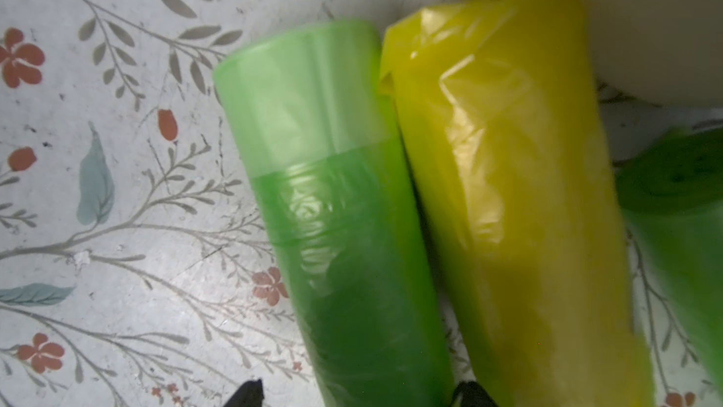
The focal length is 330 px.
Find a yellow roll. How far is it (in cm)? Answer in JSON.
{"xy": [486, 72], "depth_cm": 6.6}
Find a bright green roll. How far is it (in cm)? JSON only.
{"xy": [312, 121], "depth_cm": 7.2}
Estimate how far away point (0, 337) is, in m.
0.121
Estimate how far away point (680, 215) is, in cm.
9.2
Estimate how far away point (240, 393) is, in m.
0.086
